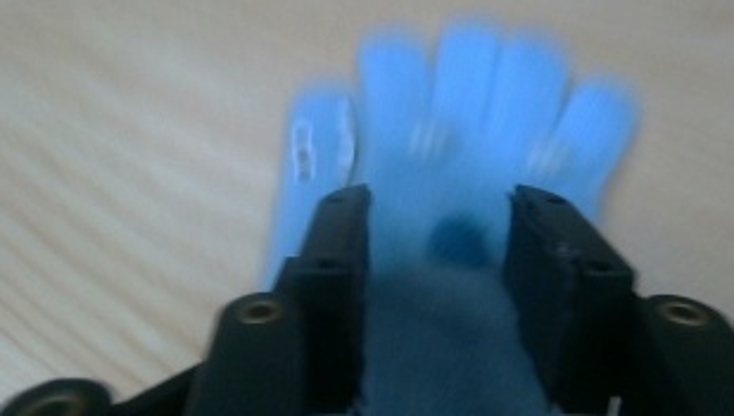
**Question:** Which is nearest the camera out of the surface at (464, 136) and the surface at (393, 279)?
**Answer:** It looks like the surface at (393, 279) is nearer.

**Question:** How far is the blue glove at (469, 122) from me, looking through this camera? Measure in m.
**Answer:** Close to 0.132 meters.

**Question:** Checking: how far is the surface at (338, 227) from my camera right now? Measure in m.
**Answer:** Estimated at 0.087 meters.

